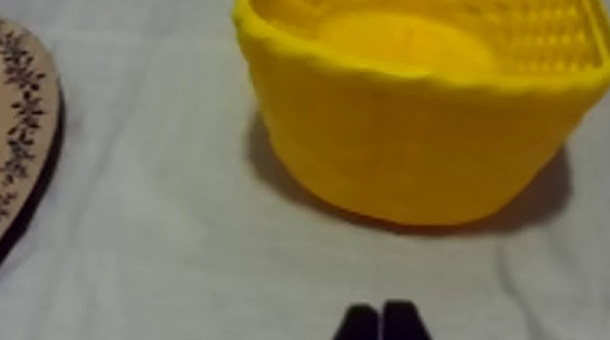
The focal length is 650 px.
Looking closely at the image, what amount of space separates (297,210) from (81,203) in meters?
0.12

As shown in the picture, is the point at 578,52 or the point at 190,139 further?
the point at 190,139

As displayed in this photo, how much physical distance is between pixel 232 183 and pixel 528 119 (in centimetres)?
16.4

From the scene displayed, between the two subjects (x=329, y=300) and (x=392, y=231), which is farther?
(x=392, y=231)

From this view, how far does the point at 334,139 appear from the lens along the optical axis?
0.963ft

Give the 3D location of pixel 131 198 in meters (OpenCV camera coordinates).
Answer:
(-0.094, 0.015, 0.344)

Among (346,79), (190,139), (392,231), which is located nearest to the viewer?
(346,79)

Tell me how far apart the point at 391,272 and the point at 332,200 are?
48 millimetres

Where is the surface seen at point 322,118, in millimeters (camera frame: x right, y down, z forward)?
(8, -23, 285)

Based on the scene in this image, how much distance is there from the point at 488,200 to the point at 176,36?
0.25 metres

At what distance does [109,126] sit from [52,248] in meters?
0.09

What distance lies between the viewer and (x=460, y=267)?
1.051 ft

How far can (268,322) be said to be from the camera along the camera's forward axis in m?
0.30

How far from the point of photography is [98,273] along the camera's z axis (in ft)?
1.02

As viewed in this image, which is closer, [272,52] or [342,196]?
[272,52]

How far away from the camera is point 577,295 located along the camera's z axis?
309 mm

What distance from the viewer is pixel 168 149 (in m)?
0.37

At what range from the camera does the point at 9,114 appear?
36.9 centimetres

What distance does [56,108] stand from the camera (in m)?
0.37

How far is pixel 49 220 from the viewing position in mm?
330

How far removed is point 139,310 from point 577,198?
24.9cm

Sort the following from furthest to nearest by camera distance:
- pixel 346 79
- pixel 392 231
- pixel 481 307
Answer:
pixel 392 231 → pixel 481 307 → pixel 346 79

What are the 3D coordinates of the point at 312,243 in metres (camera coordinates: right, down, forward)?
(0.004, 0.037, 0.328)
